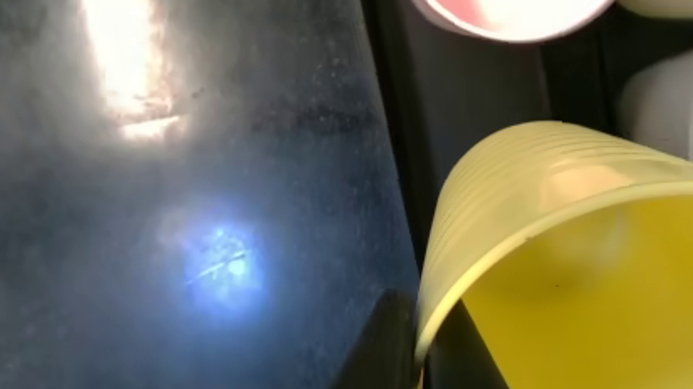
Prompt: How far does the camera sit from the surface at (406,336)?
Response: It's 80 mm away.

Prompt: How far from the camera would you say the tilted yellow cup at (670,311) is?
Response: 134 mm, roughly.

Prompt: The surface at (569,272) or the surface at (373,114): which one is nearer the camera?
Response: Should be the surface at (569,272).

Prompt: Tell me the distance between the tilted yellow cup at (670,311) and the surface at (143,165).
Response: I get 214 mm.

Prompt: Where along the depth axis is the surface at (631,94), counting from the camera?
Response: Around 227 mm.

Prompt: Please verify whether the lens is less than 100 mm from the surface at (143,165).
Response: No

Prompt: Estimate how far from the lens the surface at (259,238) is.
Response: Its depth is about 260 mm.

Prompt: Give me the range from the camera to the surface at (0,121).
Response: Around 246 mm.

